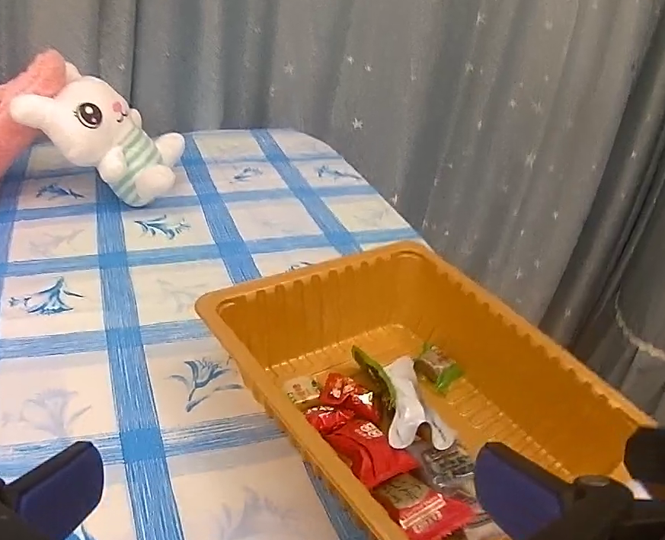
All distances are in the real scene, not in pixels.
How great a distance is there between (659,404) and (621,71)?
0.82 m

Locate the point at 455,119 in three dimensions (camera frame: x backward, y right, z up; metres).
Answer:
(-1.115, 0.252, 0.308)

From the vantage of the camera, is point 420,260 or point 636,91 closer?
point 420,260

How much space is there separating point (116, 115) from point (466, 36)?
721 mm

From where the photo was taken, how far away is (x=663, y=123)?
1212 mm

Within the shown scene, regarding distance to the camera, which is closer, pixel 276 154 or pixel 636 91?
pixel 276 154

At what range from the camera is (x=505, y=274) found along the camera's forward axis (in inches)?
51.35

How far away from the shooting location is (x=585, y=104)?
108.8 cm

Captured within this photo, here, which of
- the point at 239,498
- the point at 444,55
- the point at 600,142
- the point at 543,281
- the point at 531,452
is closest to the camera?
the point at 239,498

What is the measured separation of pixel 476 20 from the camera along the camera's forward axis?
0.99 metres

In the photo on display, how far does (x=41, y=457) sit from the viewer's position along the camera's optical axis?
32.0 cm

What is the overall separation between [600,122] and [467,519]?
41.05 inches

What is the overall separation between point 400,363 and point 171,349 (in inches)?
6.97

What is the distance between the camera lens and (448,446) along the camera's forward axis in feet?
1.15

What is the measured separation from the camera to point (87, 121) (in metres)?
0.52

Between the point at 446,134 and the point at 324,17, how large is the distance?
395mm

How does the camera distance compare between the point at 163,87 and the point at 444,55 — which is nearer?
the point at 163,87

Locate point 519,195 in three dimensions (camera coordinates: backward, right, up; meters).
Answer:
(-1.208, 0.413, 0.168)

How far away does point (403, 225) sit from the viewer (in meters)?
0.66

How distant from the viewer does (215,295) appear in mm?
391

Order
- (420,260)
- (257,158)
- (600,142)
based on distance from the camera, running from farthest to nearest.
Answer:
(600,142) → (257,158) → (420,260)

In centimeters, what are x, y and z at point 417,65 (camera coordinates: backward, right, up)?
(-92.8, 14.9, 35.2)

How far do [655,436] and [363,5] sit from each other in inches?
32.83
